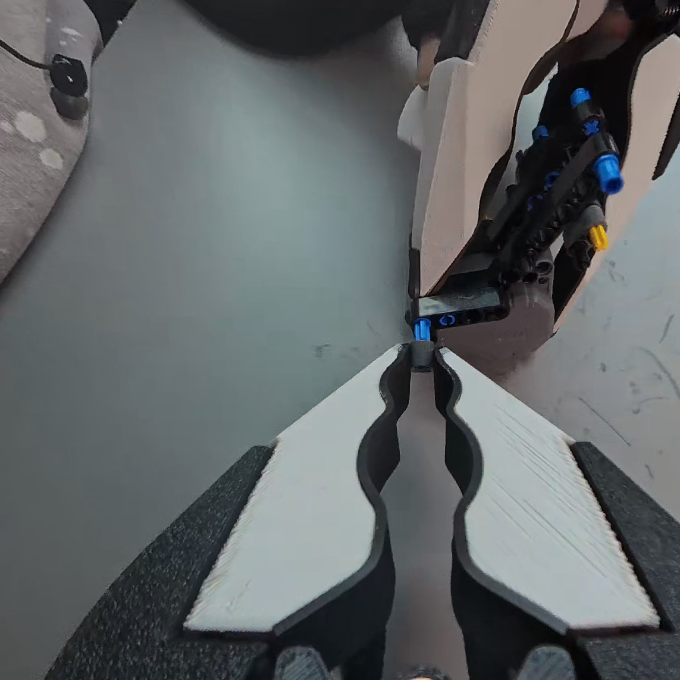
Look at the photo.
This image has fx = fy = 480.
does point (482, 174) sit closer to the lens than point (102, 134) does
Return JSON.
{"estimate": true}
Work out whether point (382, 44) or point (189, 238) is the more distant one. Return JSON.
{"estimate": "point (382, 44)"}
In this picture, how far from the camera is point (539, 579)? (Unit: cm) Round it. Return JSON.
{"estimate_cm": 6}
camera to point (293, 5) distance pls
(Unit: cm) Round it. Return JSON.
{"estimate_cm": 26}
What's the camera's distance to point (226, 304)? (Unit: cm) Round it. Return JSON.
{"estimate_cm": 20}
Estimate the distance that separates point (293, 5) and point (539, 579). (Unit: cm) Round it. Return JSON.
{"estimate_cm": 28}
